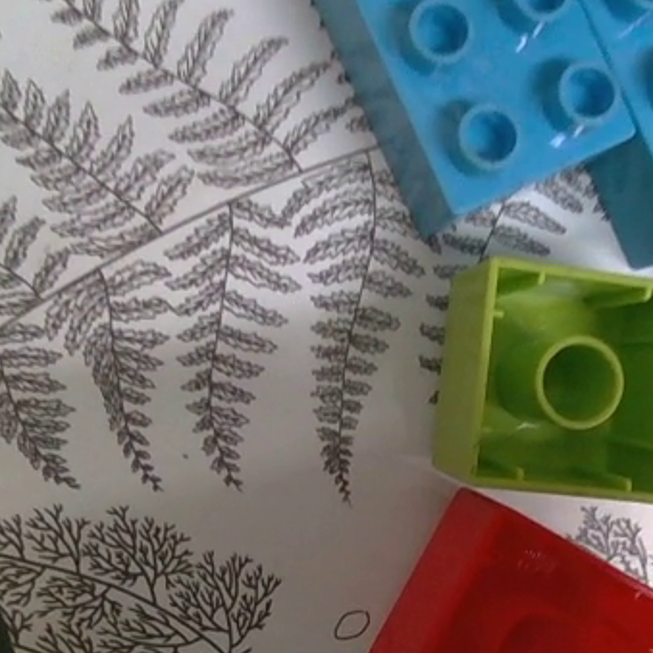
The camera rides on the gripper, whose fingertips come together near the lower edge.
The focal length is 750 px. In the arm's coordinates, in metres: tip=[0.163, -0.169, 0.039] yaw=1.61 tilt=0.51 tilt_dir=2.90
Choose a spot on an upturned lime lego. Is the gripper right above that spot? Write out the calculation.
Upturned lime lego: pixel (571, 380)
Spot straight below the gripper: (316, 579)
Offset right in the image ≈ 0.039 m
Offset up in the image ≈ 0.031 m
Image right, in the arm's axes = (cos(yaw), sin(yaw)) = (cos(1.61), sin(1.61)) = (-0.039, 0.999)
Image up, in the arm's axes = (-sin(yaw), cos(yaw)) = (-0.999, -0.039)
Move = offset right × image right + offset up × image up = 0.039 × (-0.039, 0.999) + 0.031 × (-0.999, -0.039) = (-0.032, 0.038) m
Target = tip + move = (0.163, -0.169) + (-0.032, 0.038) = (0.131, -0.131) m
Distance to move = √((-0.032)² + 0.038²) = 0.050 m
Lined up (within 0.02 m)? 0.050 ≥ 0.02, so no
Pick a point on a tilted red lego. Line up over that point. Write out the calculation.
Tilted red lego: pixel (524, 642)
Spot straight below the gripper: (316, 579)
Offset right in the image ≈ 0.027 m
Offset up in the image ≈ -0.005 m
Image right, in the arm's axes = (cos(yaw), sin(yaw)) = (cos(1.61), sin(1.61)) = (-0.039, 0.999)
Image up, in the arm's axes = (-sin(yaw), cos(yaw)) = (-0.999, -0.039)
Move = offset right × image right + offset up × image up = 0.027 × (-0.039, 0.999) + (-0.005) × (-0.999, -0.039) = (0.004, 0.027) m
Target = tip + move = (0.163, -0.169) + (0.004, 0.027) = (0.167, -0.142) m
Distance to move = √(0.004² + 0.027²) = 0.027 m
Lined up to begin with (within 0.02 m)? 0.027 ≥ 0.02, so no
